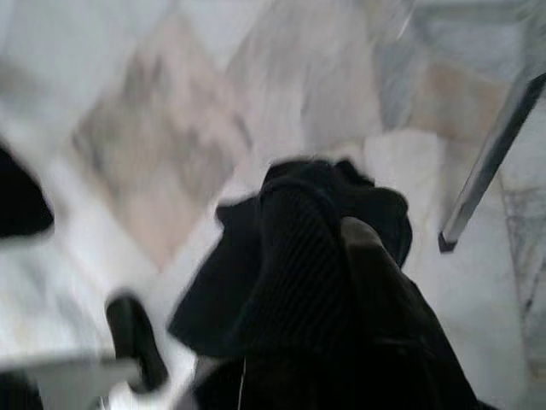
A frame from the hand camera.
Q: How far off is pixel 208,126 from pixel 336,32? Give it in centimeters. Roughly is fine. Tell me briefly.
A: Looks like 28 cm.
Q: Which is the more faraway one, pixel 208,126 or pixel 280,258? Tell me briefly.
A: That would be pixel 208,126.
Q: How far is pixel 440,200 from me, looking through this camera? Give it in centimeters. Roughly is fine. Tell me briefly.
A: That's 59 cm.
